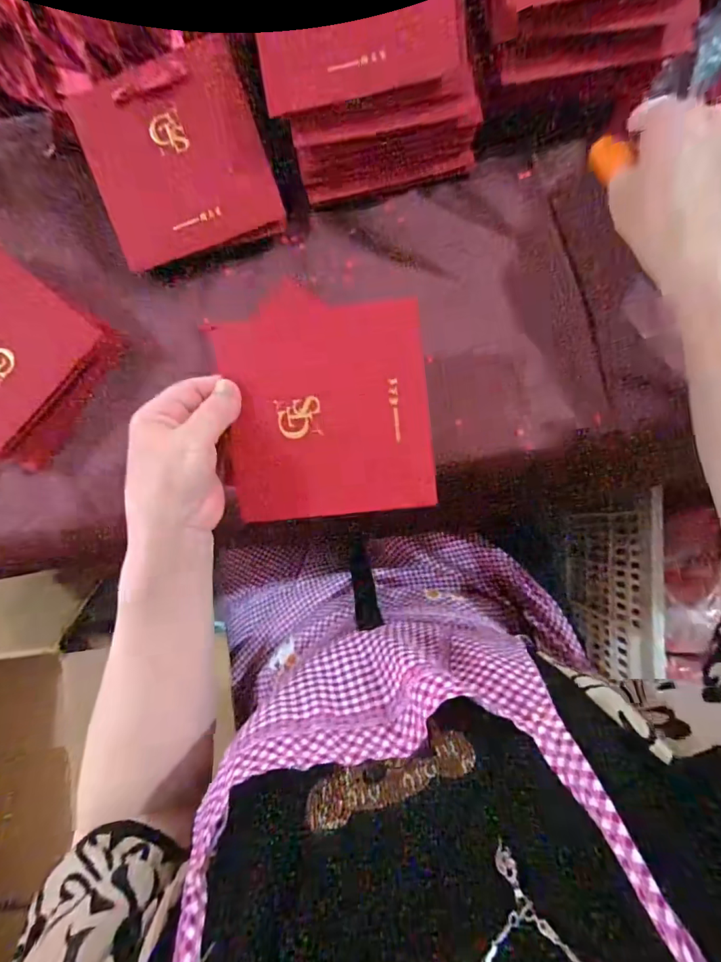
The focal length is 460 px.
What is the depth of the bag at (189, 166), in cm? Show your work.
Opposite edges: (146, 62), (214, 248)
Real size ~ 15.9 cm
Apparent size = sqrt((214 - 146)**2 + (248 - 62)**2) = 198 px
Depth = focal length * real size / apparent size = 460 * 15.9 / 198 = 36.9 cm
